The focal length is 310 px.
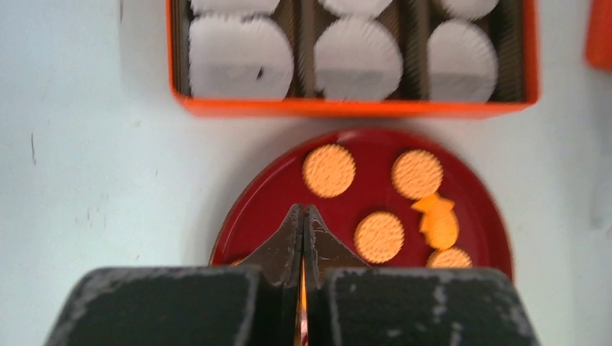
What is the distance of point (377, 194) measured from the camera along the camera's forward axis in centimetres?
30.7

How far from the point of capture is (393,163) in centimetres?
30.9

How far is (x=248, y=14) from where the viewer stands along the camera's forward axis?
27.4cm

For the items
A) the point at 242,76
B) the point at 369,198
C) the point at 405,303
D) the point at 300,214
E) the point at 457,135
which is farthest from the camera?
the point at 457,135

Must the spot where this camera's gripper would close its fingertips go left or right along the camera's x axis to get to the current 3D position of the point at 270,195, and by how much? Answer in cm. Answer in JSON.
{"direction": "left", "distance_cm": 3.2}

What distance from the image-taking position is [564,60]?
13.93 inches

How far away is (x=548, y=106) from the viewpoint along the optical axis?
350mm

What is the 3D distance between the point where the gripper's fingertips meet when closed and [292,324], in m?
0.091

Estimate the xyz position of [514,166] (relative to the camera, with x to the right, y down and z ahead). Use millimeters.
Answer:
(229, -8, 341)

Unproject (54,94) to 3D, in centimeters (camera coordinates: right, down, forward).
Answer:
(-21.4, -6.7, 25.9)

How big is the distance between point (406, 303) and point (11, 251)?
341mm

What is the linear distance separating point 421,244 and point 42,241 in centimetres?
34.4

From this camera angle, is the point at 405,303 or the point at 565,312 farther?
the point at 565,312

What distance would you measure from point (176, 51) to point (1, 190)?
0.187m

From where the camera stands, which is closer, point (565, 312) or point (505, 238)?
point (505, 238)

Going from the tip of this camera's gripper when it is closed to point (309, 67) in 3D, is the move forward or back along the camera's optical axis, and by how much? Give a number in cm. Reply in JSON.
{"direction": "forward", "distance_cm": 10.4}

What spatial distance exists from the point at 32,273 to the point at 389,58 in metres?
0.367

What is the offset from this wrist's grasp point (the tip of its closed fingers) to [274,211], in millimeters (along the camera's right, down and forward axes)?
(-29, 17, 138)

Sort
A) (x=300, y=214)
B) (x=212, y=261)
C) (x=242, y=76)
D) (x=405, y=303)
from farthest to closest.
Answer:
(x=242, y=76) → (x=212, y=261) → (x=300, y=214) → (x=405, y=303)

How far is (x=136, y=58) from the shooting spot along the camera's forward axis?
27.1 cm

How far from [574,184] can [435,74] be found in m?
0.216

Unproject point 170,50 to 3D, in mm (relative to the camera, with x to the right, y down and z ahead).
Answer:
(-99, -89, 222)

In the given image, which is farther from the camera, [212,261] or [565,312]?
[565,312]

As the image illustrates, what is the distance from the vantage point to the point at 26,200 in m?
0.255

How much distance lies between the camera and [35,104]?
0.841ft

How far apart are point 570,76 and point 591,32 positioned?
56mm

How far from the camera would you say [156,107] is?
0.274 meters
